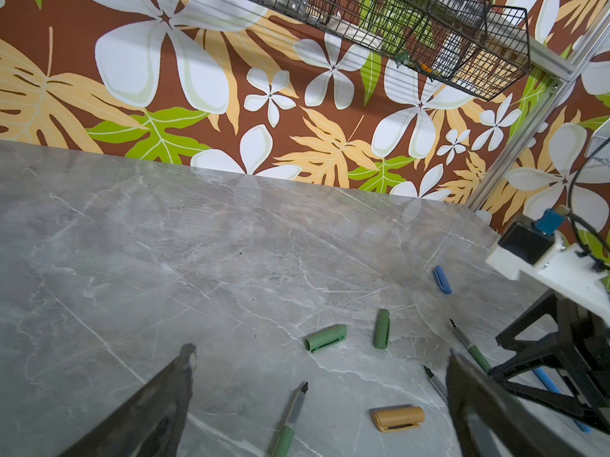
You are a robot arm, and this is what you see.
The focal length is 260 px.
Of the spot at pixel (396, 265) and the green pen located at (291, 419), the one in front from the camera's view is the green pen located at (291, 419).
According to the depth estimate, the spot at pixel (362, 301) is 38 cm from the camera.
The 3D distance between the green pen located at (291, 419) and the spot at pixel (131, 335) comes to 17 cm.
